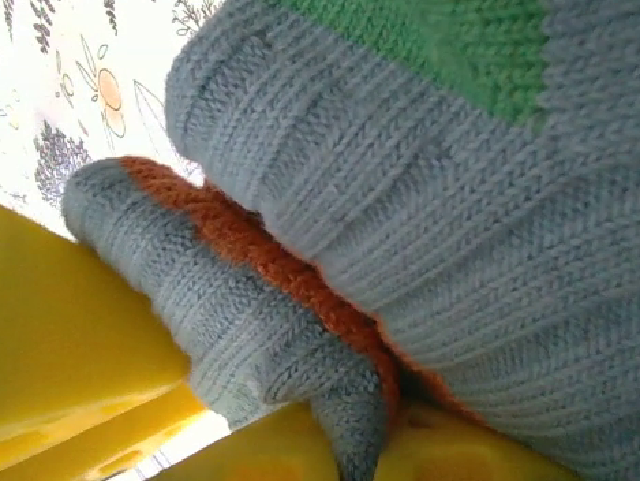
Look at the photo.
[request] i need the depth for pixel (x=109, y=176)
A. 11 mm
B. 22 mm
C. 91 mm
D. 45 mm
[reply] C.
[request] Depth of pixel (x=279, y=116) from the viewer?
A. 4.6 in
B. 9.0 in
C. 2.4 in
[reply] C.
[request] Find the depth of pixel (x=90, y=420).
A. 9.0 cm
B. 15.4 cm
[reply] A.
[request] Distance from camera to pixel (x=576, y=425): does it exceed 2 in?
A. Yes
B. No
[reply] A.
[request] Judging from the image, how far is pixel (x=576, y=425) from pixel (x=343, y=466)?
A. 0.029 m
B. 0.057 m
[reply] A.
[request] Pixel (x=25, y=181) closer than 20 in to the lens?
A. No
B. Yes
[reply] B.
